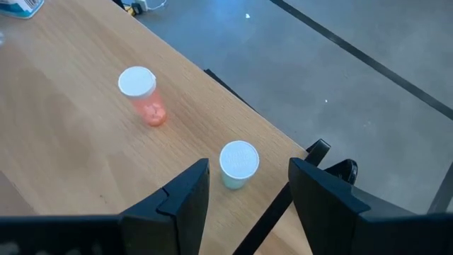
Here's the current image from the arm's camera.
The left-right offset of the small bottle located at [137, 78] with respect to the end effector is 8 centimetres to the left.
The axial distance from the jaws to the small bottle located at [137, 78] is 8 centimetres.
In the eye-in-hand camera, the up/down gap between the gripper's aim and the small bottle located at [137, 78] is 3 centimetres up.
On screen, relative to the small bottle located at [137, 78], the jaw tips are lower.
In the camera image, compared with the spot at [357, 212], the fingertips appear higher.
